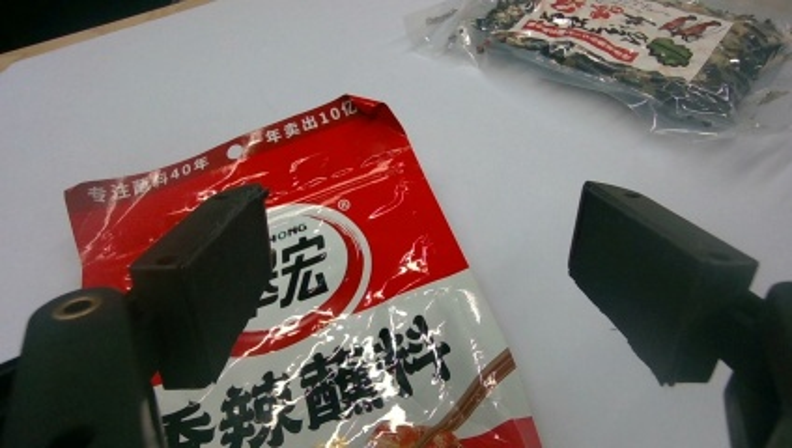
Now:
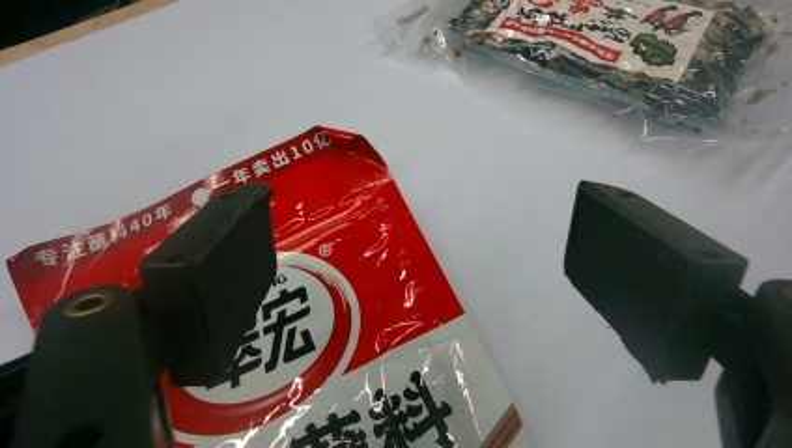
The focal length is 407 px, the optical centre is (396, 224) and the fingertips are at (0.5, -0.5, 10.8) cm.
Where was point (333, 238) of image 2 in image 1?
[352, 194]
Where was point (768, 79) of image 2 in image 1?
[781, 82]
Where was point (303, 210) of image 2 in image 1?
[326, 169]
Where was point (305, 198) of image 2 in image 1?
[329, 159]
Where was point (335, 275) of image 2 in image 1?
[351, 227]
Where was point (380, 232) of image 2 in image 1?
[395, 192]
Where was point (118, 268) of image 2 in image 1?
[157, 210]
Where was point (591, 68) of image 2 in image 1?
[607, 66]
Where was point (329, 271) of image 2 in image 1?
[346, 223]
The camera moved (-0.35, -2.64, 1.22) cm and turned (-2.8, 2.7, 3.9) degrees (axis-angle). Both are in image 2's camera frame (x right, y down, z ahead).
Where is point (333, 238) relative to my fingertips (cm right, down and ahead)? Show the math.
Match in image 1: (352, 194)
Lens distortion: small
Corrected for the turn = (352, 194) rotated by (2.8, -2.7, -3.9) degrees = (330, 177)
Parallax in y = 177 - 238 = -61 px
Pixels from centre = 177 - 224 = -47 px
Depth = (focal length * move down - pixels from centre * move ahead) / parallax = (407 * (-2.64) - (-47) * 1.22) / (-61) = (-1074.48 - (-57.34)) / (-61) = -1017.14 / (-61) = 16.7 cm
Right of the camera = (x - centre x) * depth / focal length = (333 - 396) * 16.7 / 407 = -2.6 cm
Down from the camera = (y - centre y) * depth / focal length = (238 - 224) * 16.7 / 407 = 0.6 cm
From the fingertips = (right, down, depth) - fingertips = (-2.6, 0.6, 16.7) - (0.5, -0.5, 10.8) = (-3.1, 1.1, 5.9) cm
Between the fingers? no
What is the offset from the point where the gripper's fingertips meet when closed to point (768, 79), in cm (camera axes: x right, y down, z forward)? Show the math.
Match in image 1: (781, 82)
Lens distortion: small
Corrected for the turn = (781, 82) rotated by (2.8, -2.7, -3.9) degrees = (742, 41)
Parallax in y = 41 - 79 = -38 px
Pixels from centre = 41 - 224 = -183 px
Depth = (focal length * move down - pixels from centre * move ahead) / parallax = (407 * (-2.64) - (-183) * 1.22) / (-38) = (-1074.48 - (-223.26)) / (-38) = -851.22 / (-38) = 22.4 cm
Right of the camera ~ 20.7 cm
Down from the camera ~ -8.0 cm
From the fingertips = (right, down, depth) - fingertips = (20.7, -8.0, 22.4) - (0.5, -0.5, 10.8) = (20.2, -7.5, 11.6) cm
Between the fingers? no
